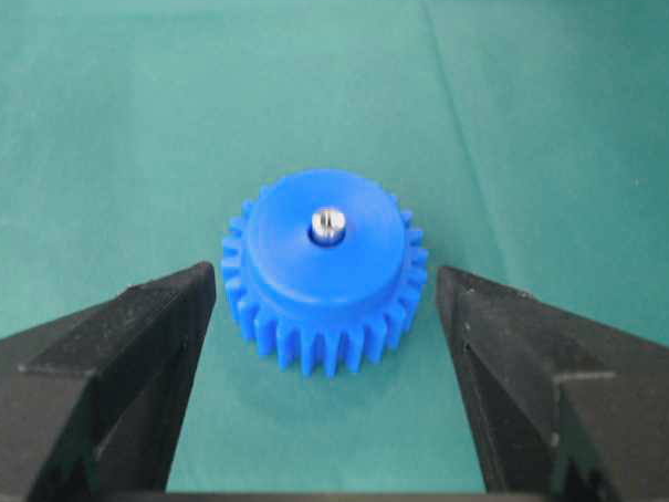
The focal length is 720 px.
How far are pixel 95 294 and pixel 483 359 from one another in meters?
0.203

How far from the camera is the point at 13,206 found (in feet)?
1.023

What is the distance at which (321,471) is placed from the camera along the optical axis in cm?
26.0

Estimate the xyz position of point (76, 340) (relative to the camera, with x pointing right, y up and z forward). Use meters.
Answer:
(-0.038, -0.013, 0.104)

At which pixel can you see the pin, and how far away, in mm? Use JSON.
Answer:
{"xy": [328, 223], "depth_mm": 258}

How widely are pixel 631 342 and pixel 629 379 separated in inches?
0.56

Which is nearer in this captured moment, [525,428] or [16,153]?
[525,428]

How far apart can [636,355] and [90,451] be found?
74mm

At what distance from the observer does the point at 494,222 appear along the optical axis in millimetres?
319

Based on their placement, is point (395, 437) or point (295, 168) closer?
point (395, 437)

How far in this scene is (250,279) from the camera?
0.264 m

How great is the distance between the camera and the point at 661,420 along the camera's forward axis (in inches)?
3.28

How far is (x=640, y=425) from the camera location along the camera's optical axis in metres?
0.083

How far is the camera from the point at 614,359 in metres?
0.099

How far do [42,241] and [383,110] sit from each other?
167mm

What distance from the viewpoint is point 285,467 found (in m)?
0.260

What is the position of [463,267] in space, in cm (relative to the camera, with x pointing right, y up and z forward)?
(5.5, -0.7, 30.7)

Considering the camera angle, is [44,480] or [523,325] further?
[523,325]
